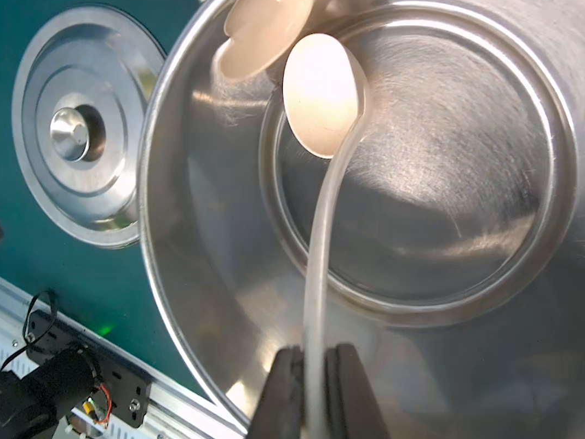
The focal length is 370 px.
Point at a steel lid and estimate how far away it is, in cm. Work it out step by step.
Position in the image: (91, 63)
Edge pixels: (66, 232), (98, 5)
Size in pixels = √((98 − 66)² + (232 − 5)²) = 229 px
Physical size ≈ 25.7 cm
Distance = focal length × physical size ÷ size in pixels = 370 × 25.7 ÷ 229 = 41.5 cm
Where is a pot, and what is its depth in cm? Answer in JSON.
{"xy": [537, 243], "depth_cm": 29.5}
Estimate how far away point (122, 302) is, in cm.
45.2
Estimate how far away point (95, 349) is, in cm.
46.2
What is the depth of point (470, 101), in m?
0.298
